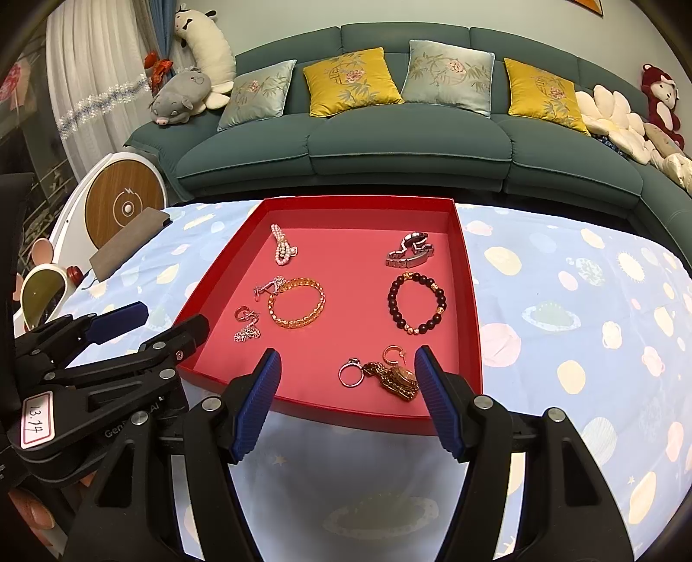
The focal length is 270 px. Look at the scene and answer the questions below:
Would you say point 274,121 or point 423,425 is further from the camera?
point 274,121

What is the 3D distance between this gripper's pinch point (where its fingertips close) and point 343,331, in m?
0.10

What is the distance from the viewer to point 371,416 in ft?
0.46

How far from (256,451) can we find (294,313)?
13.4 cm

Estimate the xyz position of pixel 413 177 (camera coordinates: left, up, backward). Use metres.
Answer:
(-0.230, 0.352, -0.842)

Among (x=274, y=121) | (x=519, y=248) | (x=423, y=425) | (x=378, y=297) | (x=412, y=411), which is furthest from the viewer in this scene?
(x=274, y=121)

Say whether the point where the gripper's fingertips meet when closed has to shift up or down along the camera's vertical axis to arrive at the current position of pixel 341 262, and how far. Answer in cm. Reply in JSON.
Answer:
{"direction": "up", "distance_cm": 5.7}

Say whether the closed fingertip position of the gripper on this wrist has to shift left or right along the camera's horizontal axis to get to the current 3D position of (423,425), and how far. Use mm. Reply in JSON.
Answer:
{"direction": "right", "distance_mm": 45}

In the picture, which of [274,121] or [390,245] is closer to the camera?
[390,245]

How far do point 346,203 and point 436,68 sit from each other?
42.57 inches

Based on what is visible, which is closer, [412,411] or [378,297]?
[412,411]

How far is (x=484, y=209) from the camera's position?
34.3 cm

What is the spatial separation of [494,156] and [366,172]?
44.4cm

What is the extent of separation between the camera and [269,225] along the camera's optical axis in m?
0.35

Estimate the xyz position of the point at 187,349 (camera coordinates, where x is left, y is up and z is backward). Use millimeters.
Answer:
(83, -36, -118)

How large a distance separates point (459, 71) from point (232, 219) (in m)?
1.14

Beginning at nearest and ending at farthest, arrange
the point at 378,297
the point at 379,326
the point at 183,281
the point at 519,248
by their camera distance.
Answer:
the point at 379,326, the point at 378,297, the point at 519,248, the point at 183,281

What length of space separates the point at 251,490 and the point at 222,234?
349 millimetres

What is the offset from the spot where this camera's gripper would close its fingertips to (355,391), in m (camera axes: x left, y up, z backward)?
(-0.006, -0.048, -0.063)

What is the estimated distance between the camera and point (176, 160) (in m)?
1.01

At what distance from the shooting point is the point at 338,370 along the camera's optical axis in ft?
0.68

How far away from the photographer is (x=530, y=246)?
27.8 cm

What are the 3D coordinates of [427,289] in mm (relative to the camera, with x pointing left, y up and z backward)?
(-80, -9, -253)

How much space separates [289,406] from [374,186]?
941 mm

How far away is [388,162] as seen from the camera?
806 millimetres

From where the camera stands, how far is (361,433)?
0.17 metres

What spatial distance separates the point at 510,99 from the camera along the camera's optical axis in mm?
860
